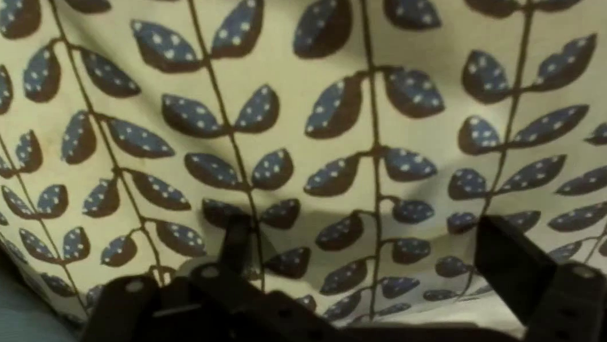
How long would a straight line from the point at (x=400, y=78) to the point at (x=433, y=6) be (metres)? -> 0.020 metres.
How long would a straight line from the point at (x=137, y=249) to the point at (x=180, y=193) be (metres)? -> 0.034 metres.
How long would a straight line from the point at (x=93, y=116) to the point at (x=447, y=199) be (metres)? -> 0.122 metres.
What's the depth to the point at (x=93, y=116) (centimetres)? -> 13.5 centimetres.
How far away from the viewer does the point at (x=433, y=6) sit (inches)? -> 4.5 inches.
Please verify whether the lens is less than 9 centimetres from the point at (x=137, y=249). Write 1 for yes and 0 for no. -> 0
